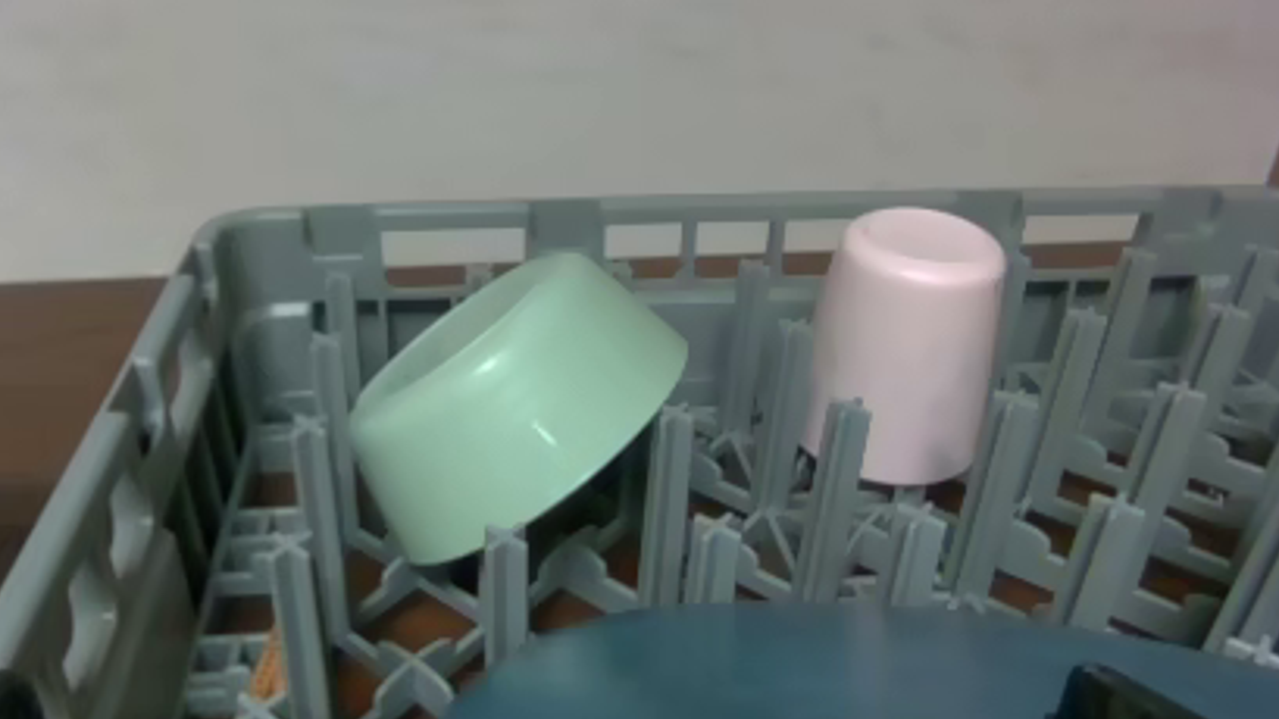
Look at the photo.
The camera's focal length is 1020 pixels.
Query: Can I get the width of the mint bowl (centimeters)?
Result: 10.0
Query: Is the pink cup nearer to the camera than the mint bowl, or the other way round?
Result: mint bowl
